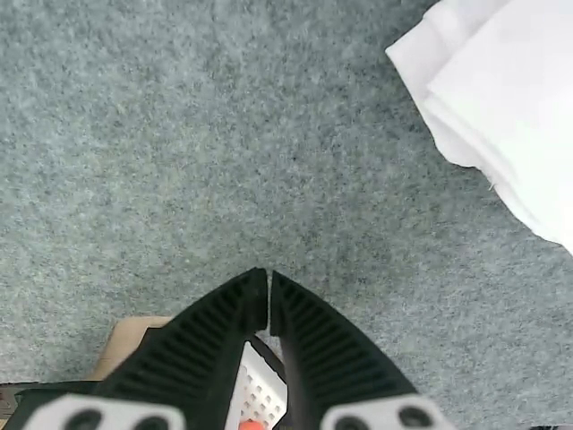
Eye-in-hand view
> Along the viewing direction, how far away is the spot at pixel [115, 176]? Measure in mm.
207 mm.
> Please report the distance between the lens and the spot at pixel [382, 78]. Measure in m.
0.18 m.
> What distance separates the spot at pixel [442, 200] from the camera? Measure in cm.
20 cm.
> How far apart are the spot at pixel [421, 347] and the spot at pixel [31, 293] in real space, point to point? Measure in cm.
24 cm.
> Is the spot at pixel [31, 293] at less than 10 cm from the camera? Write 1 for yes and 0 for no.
0
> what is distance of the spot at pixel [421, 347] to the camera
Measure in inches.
10 in.
